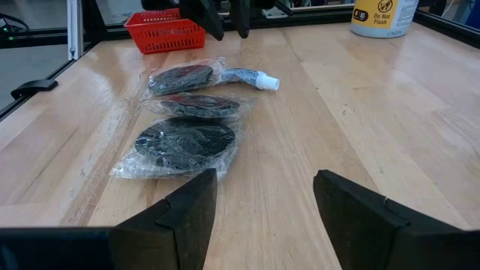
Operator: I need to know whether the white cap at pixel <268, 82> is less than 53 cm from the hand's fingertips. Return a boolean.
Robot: True
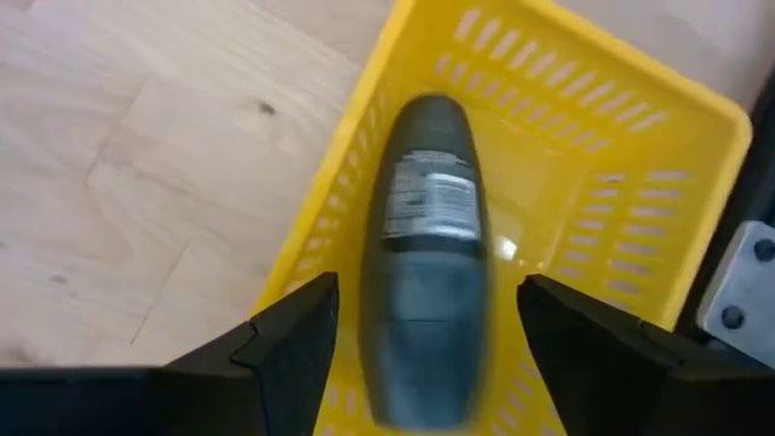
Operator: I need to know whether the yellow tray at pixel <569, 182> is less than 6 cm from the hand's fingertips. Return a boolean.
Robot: False
